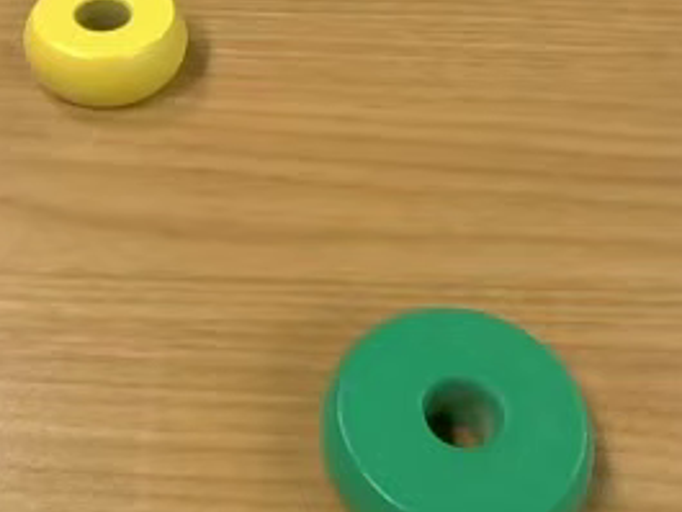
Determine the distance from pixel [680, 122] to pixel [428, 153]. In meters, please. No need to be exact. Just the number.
0.08
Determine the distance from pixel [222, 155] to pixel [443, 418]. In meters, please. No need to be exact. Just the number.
0.10
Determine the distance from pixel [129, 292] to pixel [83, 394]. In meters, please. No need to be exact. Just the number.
0.03
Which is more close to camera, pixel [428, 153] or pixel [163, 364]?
pixel [163, 364]
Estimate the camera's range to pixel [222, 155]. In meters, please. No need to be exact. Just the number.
0.29
